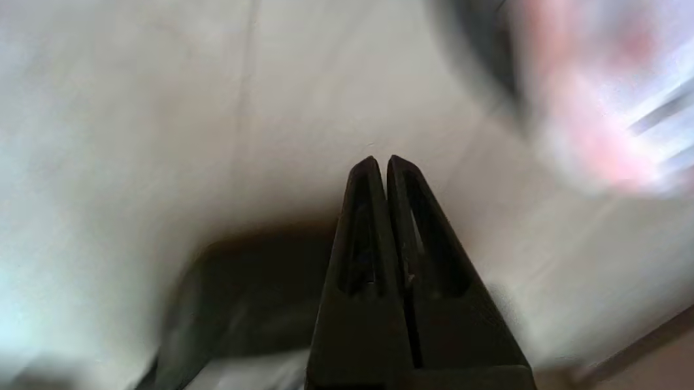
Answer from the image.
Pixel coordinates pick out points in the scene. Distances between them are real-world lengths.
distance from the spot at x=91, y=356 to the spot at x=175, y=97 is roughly 66.3 centimeters
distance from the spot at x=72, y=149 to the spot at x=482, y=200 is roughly 57.1 centimeters
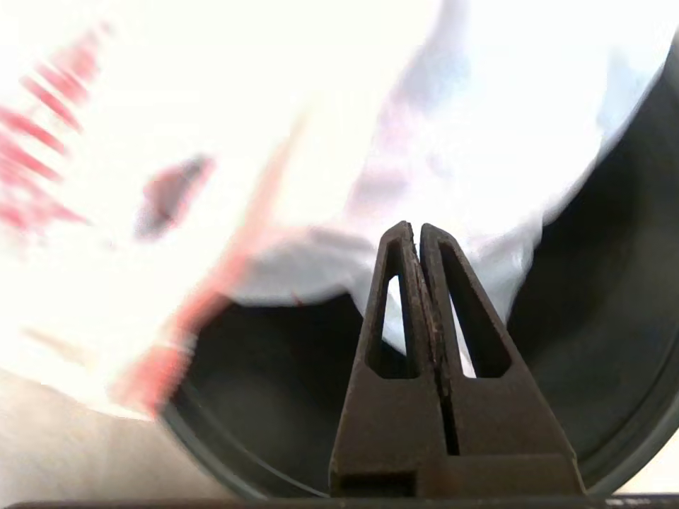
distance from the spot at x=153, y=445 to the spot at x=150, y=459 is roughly 1.9 centimeters
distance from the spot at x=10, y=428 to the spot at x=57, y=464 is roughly 7.3 centimeters
